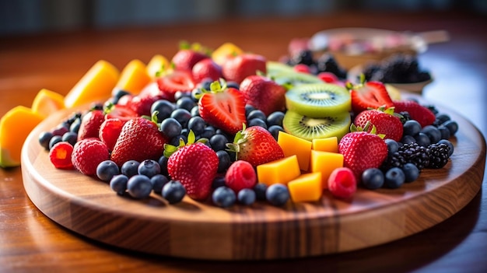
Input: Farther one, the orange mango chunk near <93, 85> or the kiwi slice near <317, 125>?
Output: The orange mango chunk, by depth.
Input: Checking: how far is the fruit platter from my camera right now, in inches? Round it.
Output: Depth: 29 inches.
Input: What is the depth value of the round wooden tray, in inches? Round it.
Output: The round wooden tray sits about 26 inches away.
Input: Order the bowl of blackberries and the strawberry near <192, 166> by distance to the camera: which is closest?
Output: The strawberry is closer to the camera.
